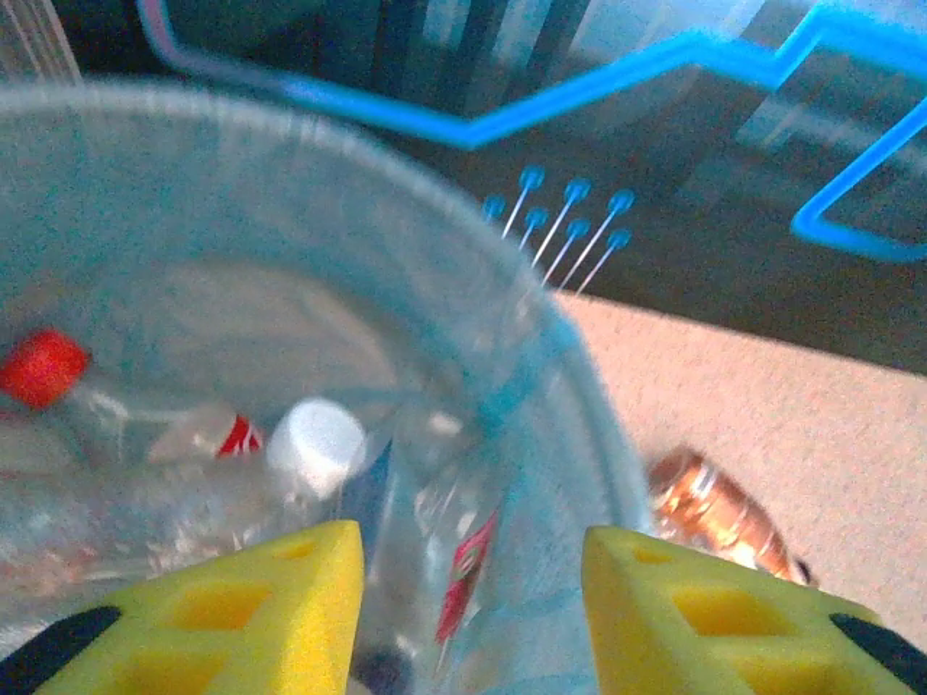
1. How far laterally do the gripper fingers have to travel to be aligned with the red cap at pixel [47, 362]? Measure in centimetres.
17.0 cm left
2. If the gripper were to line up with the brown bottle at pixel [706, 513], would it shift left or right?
Right
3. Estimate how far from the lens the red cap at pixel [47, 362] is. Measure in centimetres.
22.2 cm
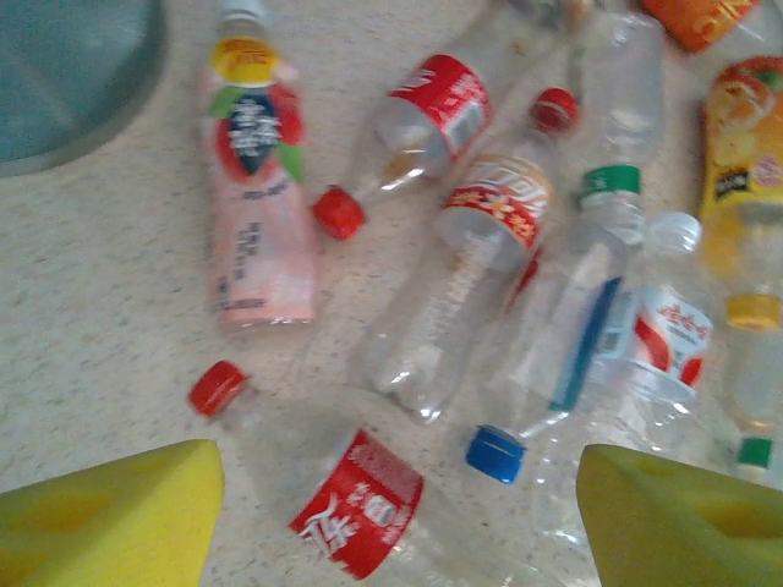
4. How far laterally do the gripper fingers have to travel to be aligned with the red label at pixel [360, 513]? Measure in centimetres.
1.7 cm left
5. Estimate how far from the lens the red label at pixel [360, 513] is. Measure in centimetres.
22.3 cm
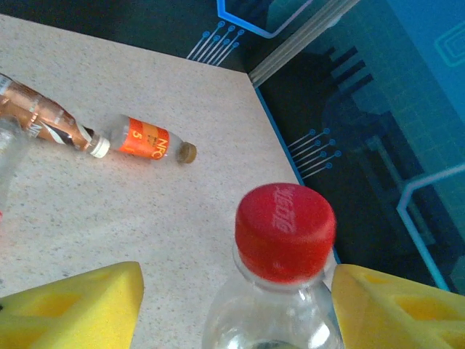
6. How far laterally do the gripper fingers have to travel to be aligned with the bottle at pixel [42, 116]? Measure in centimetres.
25.6 cm left
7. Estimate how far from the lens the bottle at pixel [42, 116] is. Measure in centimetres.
36.7 cm
